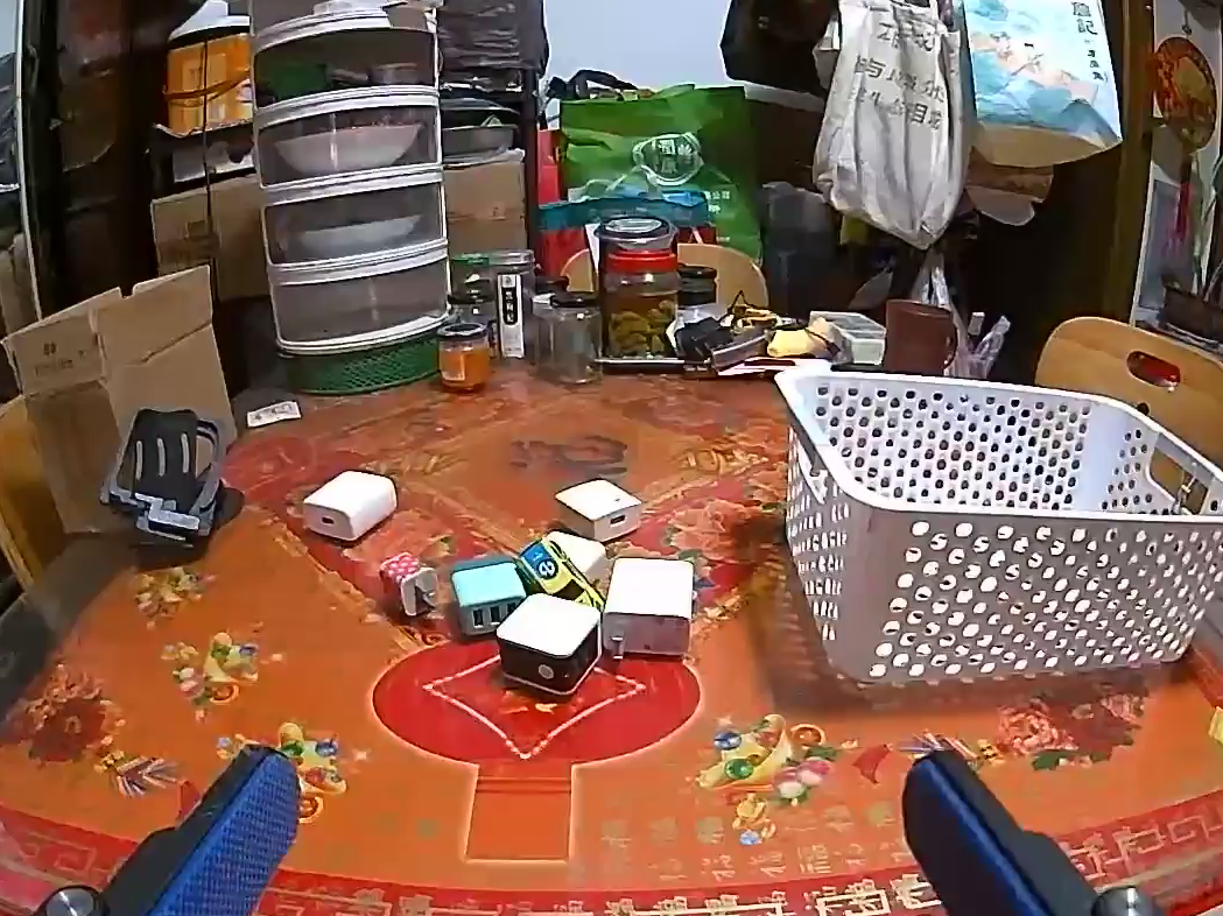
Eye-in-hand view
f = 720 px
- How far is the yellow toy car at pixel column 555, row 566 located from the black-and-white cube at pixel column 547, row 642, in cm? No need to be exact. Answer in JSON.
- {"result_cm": 6}
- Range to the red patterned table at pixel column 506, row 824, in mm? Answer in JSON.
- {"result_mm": 315}
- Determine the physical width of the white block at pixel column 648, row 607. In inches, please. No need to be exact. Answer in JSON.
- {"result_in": 2}
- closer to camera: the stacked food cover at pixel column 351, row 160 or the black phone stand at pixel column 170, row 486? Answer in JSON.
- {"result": "black phone stand"}
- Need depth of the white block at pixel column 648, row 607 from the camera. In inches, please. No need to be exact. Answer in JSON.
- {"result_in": 16}
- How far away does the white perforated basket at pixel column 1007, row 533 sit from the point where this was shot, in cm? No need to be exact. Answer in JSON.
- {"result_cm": 31}
